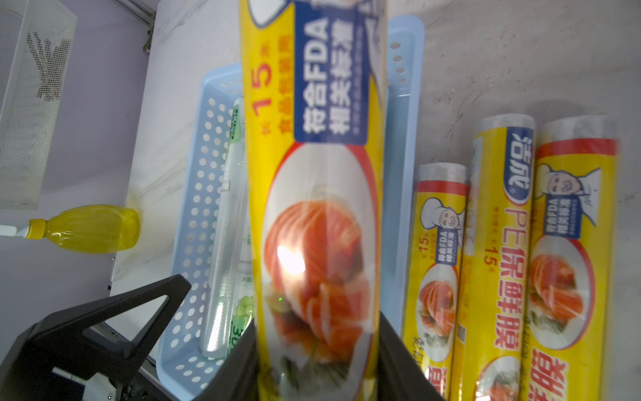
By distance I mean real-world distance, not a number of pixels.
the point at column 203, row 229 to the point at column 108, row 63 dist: 56.4 cm
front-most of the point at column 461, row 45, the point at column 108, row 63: The point at column 461, row 45
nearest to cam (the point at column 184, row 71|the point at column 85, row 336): The point at column 85, row 336
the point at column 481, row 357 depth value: 16.0 cm
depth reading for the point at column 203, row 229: 29.7 cm
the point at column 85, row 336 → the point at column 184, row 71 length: 47.2 cm
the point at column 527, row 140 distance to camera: 16.5 cm
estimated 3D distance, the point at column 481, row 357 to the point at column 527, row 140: 15.0 cm
